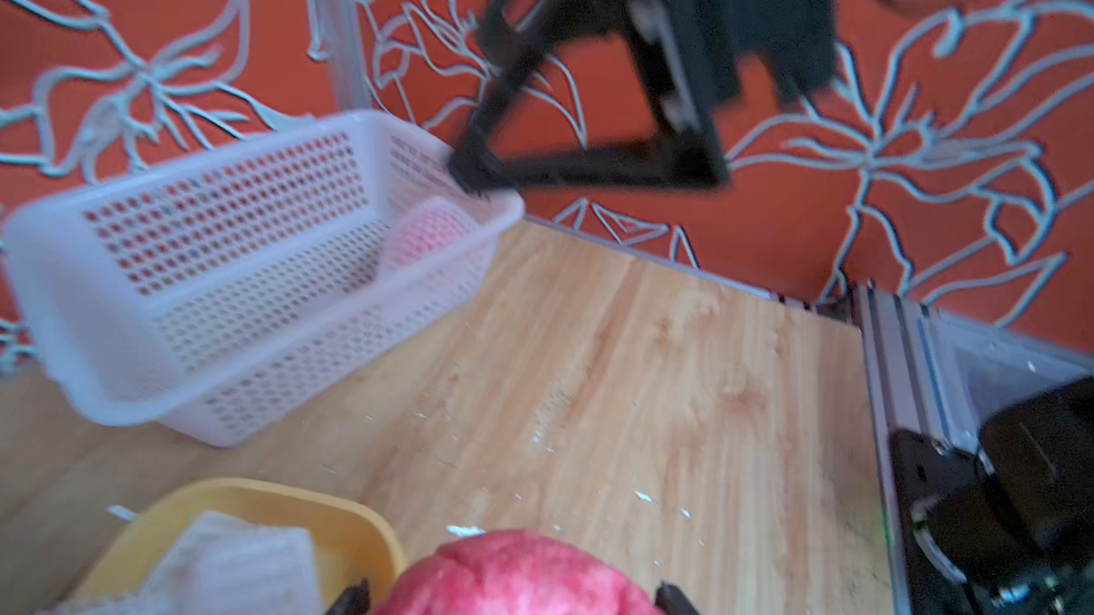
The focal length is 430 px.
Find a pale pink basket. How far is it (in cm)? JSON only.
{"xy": [201, 295], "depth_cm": 42.5}
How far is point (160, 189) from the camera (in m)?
0.37
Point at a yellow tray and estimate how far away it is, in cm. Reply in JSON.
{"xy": [359, 551], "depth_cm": 27.7}
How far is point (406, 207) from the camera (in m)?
0.53
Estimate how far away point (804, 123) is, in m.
0.46
